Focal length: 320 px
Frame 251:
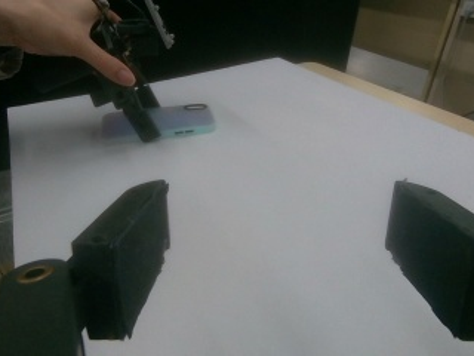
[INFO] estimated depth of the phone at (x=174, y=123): 42.7 centimetres
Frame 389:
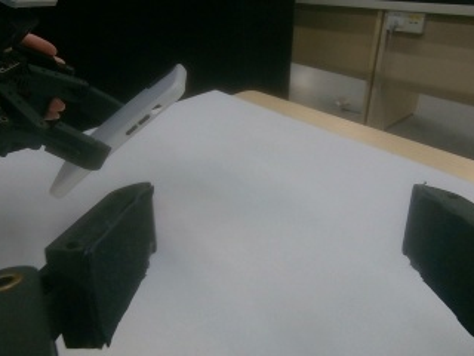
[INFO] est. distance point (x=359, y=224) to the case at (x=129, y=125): 23.4 centimetres
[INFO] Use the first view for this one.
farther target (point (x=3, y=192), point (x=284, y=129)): point (x=3, y=192)
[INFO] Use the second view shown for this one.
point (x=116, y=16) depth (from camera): 103.7 centimetres
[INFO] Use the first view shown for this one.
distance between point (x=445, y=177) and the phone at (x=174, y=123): 32.7 centimetres
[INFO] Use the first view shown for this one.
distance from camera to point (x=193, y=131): 41.9 centimetres
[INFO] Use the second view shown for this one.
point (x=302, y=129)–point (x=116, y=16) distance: 84.1 centimetres
